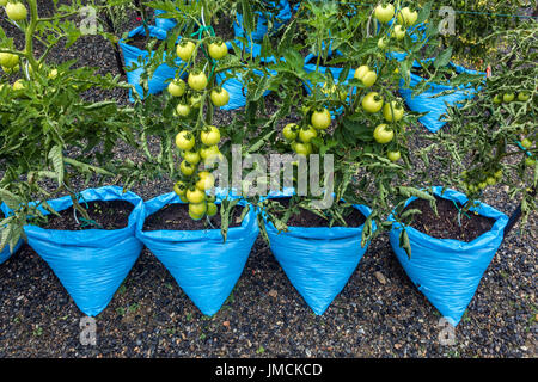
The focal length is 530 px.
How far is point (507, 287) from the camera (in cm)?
189.4
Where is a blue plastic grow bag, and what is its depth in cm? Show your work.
Location: (450, 259)
Endpoints: (427, 297), (483, 203)
Size in pixels = √((483 - 427)² + (297 - 203)²) = 109 px
Actual size ≈ 36.0 cm
Distance = focal length × actual size / size in pixels = 530 × 36.0 / 109 = 175.0 cm
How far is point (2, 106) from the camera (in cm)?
133.1
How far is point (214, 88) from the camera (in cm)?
132.3
